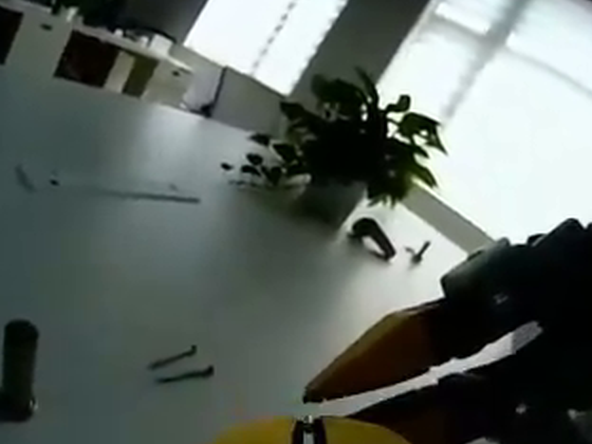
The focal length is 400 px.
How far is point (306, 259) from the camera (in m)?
0.668
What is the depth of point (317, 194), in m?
0.943
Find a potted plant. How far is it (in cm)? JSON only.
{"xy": [355, 147], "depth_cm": 90.1}
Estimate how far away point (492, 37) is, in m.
2.275
